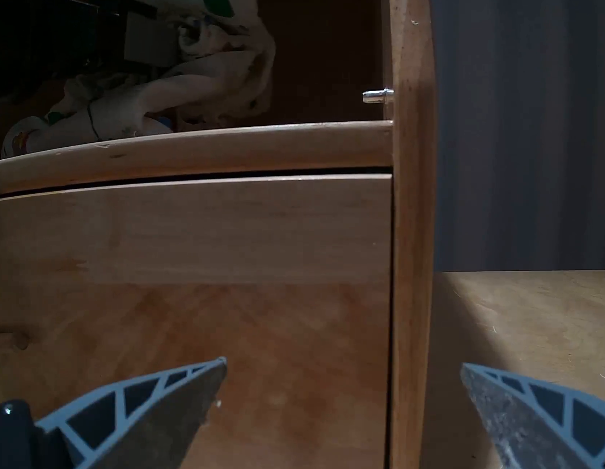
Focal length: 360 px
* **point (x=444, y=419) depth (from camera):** 7.9 inches
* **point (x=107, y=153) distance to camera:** 5.1 inches
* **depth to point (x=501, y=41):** 32.7 inches
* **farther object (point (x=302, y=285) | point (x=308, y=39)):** point (x=308, y=39)
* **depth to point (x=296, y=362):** 5.4 inches
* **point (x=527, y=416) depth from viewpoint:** 2.6 inches
